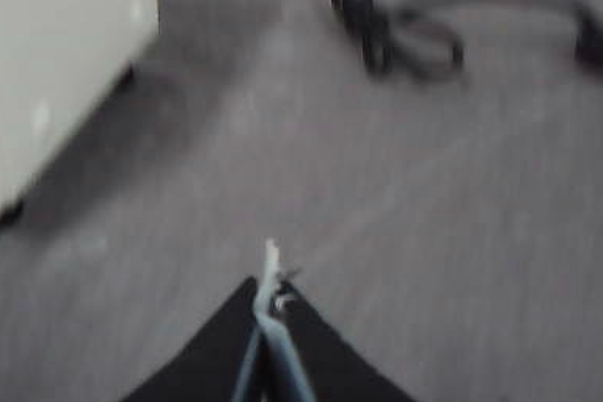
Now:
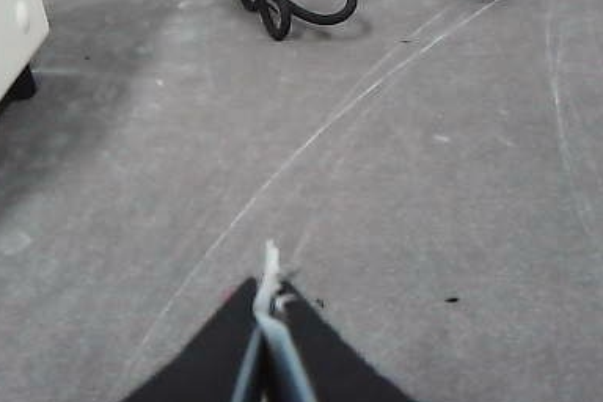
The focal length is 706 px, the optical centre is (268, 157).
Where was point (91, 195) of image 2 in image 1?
[169, 208]
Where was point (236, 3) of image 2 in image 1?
[339, 27]
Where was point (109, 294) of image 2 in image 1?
[171, 318]
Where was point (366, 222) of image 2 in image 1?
[430, 297]
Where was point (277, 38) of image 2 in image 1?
[373, 75]
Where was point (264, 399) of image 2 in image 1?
on the gripper
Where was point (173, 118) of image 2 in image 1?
[258, 141]
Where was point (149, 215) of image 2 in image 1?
[221, 242]
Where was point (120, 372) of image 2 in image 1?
out of view
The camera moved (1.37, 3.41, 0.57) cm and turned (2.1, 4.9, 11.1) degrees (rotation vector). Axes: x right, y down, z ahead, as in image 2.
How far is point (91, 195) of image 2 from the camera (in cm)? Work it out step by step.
Same point in image 1: (169, 208)
Lens distortion: small
With the camera's turn undone = (169, 208) rotated by (-2.1, -4.9, -11.1) degrees = (121, 259)
Parallax in y = 259 - 195 = 64 px
Pixels from centre = 259 - 157 = 102 px
Depth = (focal length × move down - pixels from centre × move ahead) / parallax = (706 × 3.41 - 102 × 0.57) / 64 = (2407.46 - 58.14) / 64 = 2349.32 / 64 = 36.7 cm
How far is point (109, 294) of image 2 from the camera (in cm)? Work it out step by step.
Same point in image 1: (171, 318)
Lens distortion: small
With the camera's turn undone = (171, 318) rotated by (-2.1, -4.9, -11.1) degrees = (144, 370)
Parallax in y = 370 - 294 = 76 px
Pixels from centre = 370 - 157 = 213 px
Depth = (focal length × move down - pixels from centre × move ahead) / parallax = (706 × 3.41 - 213 × 0.57) / 76 = (2407.46 - 121.41) / 76 = 2286.05 / 76 = 30.1 cm
